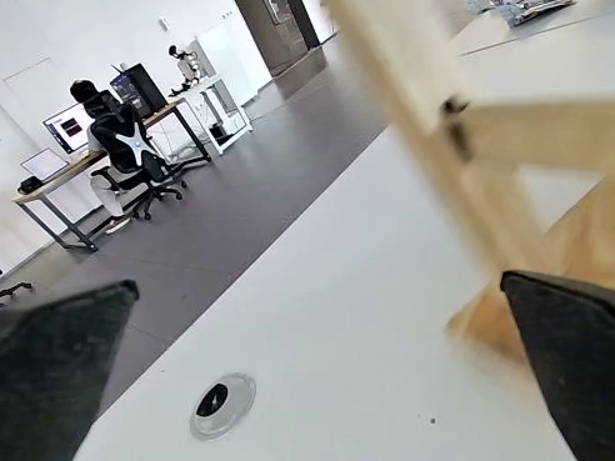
For this image, determine the depth of the point at (370, 150).
64.8 centimeters
How far does the camera sit from the point at (370, 156)?
62.7 centimeters
Given the point at (449, 451) and the point at (63, 344), return the one farther from the camera.
the point at (449, 451)
Give the depth of the point at (444, 392) relative to the camera.
23.9 centimeters
What's the depth of the point at (578, 406) in this frame?
7.0 centimeters
Straight-line distance, the point at (370, 156) to the point at (63, 344)?
59.6 centimeters
please estimate depth for the point at (78, 315)
7.1 centimeters
